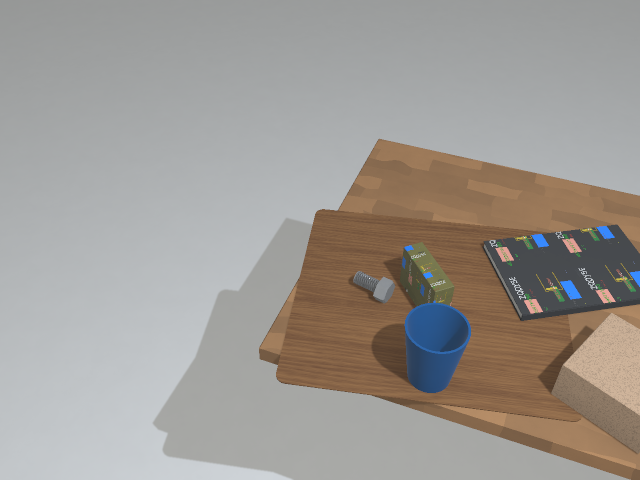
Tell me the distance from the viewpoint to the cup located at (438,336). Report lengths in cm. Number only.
85.6

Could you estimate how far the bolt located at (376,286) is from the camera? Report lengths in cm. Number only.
94.1

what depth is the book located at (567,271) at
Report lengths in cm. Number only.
98.7

